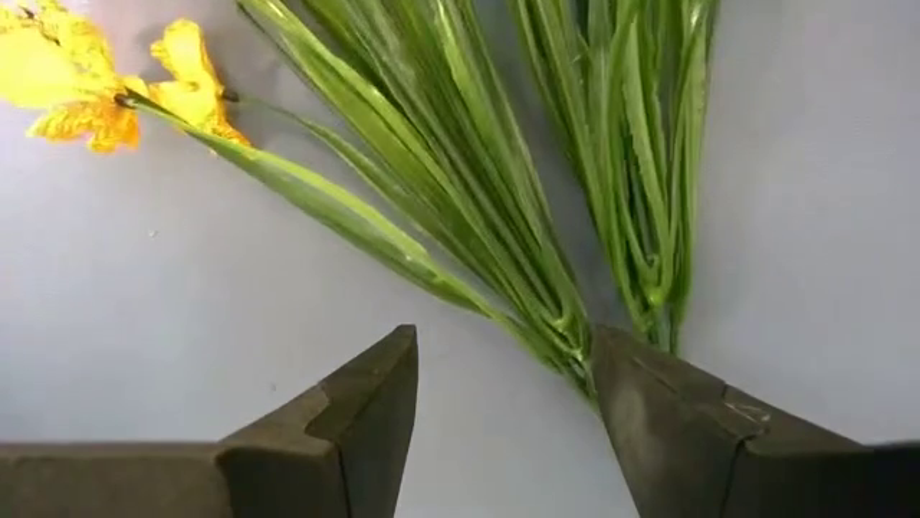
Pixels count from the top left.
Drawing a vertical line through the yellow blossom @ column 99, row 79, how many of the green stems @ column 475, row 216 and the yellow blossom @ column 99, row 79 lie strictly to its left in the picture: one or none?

none

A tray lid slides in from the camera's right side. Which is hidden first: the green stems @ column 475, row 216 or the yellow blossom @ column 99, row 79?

the green stems

